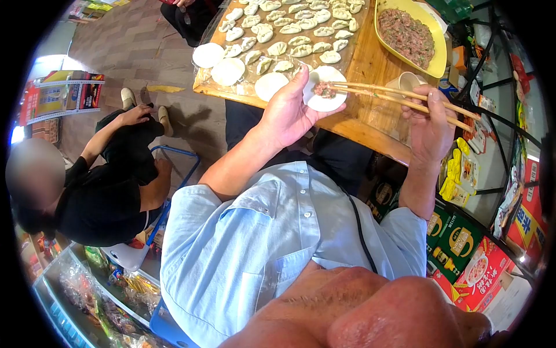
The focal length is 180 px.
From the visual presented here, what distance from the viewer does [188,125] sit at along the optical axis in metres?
1.05

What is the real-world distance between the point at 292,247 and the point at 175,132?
1.22 m

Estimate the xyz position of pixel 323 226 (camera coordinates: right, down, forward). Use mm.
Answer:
(61, 72, 249)

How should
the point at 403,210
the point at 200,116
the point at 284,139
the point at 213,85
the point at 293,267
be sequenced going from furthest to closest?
the point at 200,116
the point at 213,85
the point at 403,210
the point at 284,139
the point at 293,267

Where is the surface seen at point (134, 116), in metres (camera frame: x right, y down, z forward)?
(-0.575, -0.238, 0.485)

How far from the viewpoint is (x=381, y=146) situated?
412mm

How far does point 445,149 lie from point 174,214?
0.44 meters

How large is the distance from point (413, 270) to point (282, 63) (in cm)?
48.4

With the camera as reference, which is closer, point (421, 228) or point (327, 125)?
point (421, 228)

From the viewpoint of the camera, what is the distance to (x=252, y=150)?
0.29m

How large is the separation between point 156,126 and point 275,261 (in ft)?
3.67

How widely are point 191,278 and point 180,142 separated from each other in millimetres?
1162

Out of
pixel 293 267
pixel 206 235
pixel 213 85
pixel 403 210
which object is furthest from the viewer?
pixel 213 85

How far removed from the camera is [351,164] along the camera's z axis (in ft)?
1.70

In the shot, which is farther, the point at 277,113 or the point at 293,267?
the point at 277,113

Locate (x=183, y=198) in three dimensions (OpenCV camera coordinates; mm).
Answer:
(-182, 40, 293)

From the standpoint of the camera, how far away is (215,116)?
3.311ft

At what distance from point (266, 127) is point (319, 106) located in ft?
0.32

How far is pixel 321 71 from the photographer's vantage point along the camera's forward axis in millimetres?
250

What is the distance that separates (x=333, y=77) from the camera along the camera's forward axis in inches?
9.98

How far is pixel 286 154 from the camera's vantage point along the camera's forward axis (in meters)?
0.52

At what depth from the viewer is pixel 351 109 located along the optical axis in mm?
389
